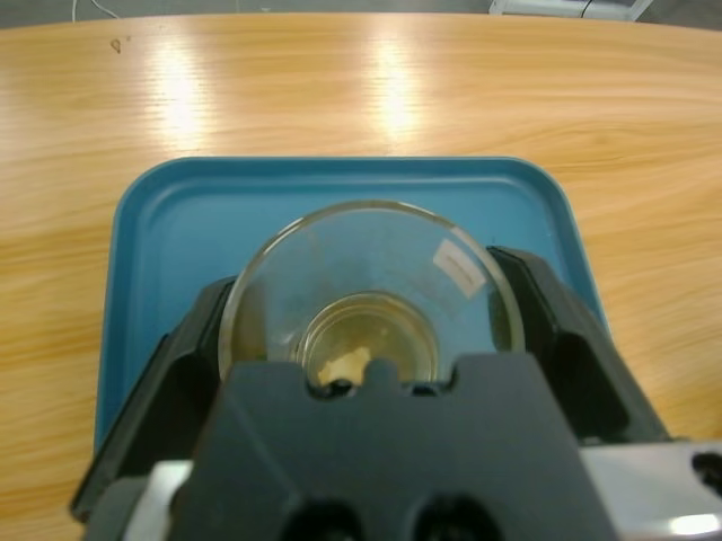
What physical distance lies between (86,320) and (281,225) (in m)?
0.097

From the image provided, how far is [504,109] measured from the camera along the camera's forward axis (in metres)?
0.223

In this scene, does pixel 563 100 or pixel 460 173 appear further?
pixel 563 100

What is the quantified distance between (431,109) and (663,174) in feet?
0.555

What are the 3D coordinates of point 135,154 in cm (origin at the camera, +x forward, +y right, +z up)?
(17.4, -12.2, 7.2)

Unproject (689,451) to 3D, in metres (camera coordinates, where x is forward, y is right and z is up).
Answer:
(0.045, 0.045, -0.022)

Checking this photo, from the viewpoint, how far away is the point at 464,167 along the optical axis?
7.67 inches

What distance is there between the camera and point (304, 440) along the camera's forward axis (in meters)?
0.044

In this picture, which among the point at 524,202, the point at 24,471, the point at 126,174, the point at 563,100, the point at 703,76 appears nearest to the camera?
the point at 24,471

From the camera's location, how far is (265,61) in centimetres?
20.4

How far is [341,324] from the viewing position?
109 mm

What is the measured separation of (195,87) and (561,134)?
0.231m

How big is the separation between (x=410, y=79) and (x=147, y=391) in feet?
0.750

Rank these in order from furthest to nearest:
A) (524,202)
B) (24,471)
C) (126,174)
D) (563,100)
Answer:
(563,100) → (524,202) → (126,174) → (24,471)

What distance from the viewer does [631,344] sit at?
18.6 centimetres

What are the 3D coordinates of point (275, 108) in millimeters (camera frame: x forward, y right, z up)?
(195, -54, 107)

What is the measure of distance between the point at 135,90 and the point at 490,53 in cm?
23.0

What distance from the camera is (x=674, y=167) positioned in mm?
232

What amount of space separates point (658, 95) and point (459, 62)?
0.165 m

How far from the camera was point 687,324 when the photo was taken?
0.643ft

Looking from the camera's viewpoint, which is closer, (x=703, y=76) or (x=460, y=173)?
(x=460, y=173)

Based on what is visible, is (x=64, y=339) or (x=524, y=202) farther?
(x=524, y=202)

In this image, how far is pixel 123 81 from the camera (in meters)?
0.186
